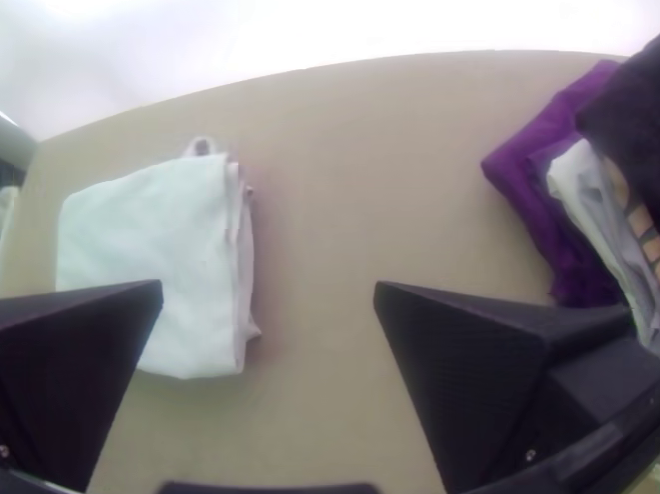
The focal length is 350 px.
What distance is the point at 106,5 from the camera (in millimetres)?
351

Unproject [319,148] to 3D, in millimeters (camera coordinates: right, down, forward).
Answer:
(-9, -97, 331)

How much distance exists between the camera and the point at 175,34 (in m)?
0.429

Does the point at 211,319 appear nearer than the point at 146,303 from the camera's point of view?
No

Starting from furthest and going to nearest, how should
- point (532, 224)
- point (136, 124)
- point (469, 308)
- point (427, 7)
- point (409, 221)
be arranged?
1. point (136, 124)
2. point (427, 7)
3. point (409, 221)
4. point (532, 224)
5. point (469, 308)

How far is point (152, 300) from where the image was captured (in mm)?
93

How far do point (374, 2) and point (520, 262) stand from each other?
0.364 meters

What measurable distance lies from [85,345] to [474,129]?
32.6 cm

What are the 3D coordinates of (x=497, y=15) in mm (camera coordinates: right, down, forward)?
(249, -301, 354)

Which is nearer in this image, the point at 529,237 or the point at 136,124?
the point at 529,237

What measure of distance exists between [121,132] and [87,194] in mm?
166

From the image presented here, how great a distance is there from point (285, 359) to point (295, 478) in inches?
4.43

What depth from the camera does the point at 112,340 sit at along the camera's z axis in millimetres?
68

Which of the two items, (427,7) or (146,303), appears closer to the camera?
(146,303)

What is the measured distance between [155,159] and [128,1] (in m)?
0.268

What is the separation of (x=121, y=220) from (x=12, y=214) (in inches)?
19.77

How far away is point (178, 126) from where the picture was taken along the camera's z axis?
401 millimetres

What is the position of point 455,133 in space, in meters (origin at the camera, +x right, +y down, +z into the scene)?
(0.120, -0.101, 0.295)

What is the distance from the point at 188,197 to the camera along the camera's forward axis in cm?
29.6

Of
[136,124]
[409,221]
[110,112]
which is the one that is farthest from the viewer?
[110,112]

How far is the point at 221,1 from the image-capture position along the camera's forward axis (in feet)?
1.223

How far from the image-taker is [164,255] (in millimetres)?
289

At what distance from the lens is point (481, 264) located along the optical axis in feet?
0.856
